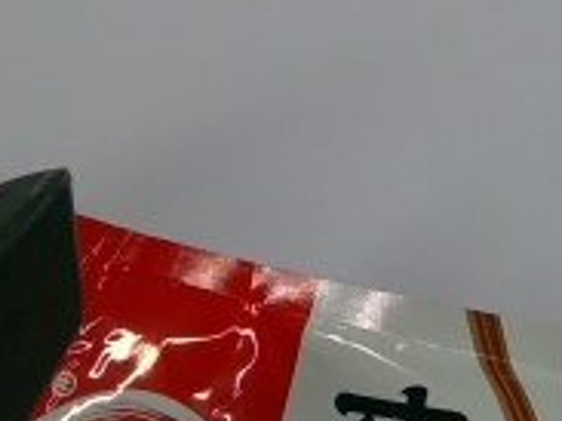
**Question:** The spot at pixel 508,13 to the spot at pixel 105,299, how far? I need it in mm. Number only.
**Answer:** 157

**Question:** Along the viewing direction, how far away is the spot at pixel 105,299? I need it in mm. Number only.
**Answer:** 161

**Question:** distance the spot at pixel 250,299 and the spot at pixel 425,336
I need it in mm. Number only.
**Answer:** 41

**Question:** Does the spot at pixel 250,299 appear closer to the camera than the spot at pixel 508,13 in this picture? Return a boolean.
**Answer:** True

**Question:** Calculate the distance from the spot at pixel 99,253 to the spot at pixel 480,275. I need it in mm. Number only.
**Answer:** 95

